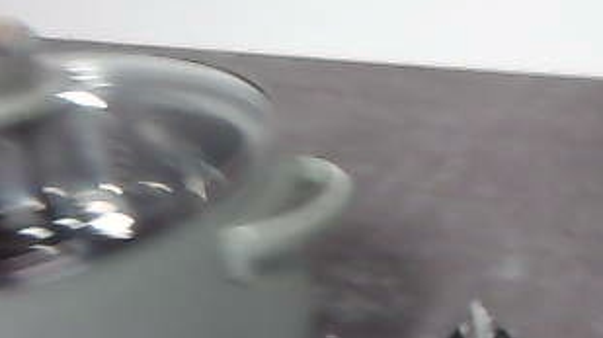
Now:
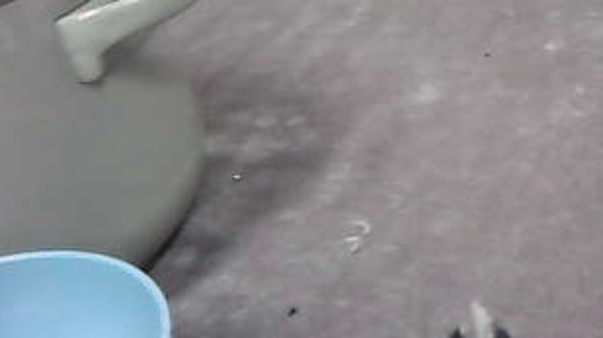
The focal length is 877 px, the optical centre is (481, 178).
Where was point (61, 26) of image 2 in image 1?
[221, 236]
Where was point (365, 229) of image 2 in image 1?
out of view
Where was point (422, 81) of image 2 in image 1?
[507, 254]
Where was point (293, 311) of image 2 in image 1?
out of view
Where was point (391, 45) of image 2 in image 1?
[480, 210]
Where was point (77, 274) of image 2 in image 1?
out of view
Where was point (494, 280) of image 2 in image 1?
out of view
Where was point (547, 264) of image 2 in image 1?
out of view
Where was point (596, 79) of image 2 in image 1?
out of view
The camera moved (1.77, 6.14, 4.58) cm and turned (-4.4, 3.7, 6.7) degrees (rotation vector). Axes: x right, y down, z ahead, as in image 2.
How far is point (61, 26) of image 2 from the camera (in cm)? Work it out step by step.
Same point in image 1: (221, 236)
Lens distortion: small
Without the rotation = (221, 236) rotated by (4.4, -3.7, -6.7) degrees = (164, 203)
Parallax in y = 203 - 26 = 177 px
Pixels from centre = 203 - 178 = 25 px
Depth = (focal length · move down - pixels from centre · move ahead) / parallax = (877 · 6.14 - 25 · 4.58) / 177 = (5384.78 - 114.5) / 177 = 5270.28 / 177 = 29.8 cm
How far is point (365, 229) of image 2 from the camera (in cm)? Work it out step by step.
Same point in image 1: out of view, so can't triangulate
Depth ≈ 38.7 cm
